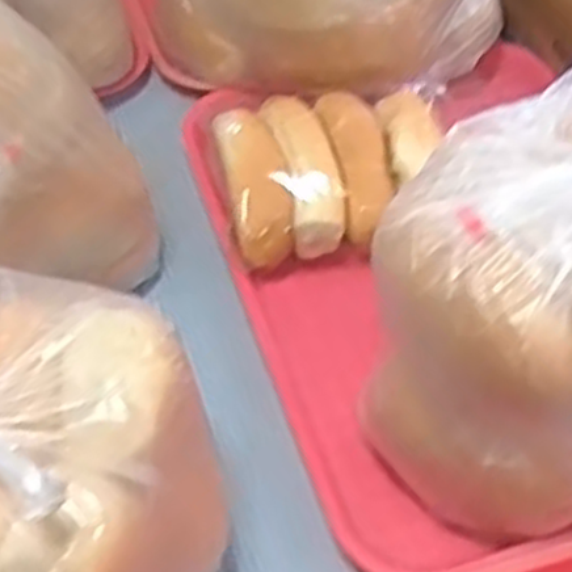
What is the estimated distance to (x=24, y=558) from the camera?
379mm

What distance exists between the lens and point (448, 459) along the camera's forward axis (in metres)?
0.523

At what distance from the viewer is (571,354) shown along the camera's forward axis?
0.464 m

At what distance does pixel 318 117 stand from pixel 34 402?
356 mm

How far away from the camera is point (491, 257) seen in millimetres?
472

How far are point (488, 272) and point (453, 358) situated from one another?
4.8 centimetres

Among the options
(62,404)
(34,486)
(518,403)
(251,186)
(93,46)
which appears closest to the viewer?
(34,486)

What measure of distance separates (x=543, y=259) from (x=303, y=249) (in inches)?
8.62

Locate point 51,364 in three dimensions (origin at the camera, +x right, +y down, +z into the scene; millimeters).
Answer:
(-100, 33, 417)

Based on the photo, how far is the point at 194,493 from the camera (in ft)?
1.527

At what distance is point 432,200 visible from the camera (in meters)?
0.514

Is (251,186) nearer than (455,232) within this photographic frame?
No

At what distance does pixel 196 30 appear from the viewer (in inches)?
28.94

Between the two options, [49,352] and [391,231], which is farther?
[391,231]

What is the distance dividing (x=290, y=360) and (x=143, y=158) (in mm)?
240

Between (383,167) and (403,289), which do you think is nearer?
(403,289)

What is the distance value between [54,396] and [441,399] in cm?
20.3

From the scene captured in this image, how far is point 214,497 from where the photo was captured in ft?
1.595

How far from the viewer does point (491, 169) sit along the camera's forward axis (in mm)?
505

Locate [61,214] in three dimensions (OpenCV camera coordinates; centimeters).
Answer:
(-13.2, -4.2, 57.2)

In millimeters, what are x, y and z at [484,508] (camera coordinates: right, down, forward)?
(106, 118, 527)

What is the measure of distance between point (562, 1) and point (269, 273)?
401 mm

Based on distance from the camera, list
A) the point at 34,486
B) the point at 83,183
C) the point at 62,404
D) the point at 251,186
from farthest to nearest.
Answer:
the point at 251,186 → the point at 83,183 → the point at 62,404 → the point at 34,486
